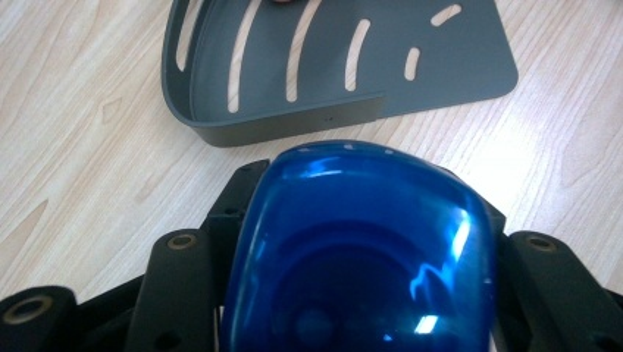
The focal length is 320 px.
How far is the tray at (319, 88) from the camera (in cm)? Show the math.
Actual span ≈ 22.5 cm
Edges: (162, 73), (516, 73)
Span in the image = 516 − 162 = 354 px
Depth = focal length × actual span ÷ span in the image = 320 × 22.5 ÷ 354 = 20.3 cm
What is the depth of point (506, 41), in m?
0.217
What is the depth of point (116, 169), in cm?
21.5
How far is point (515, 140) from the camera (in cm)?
20.6
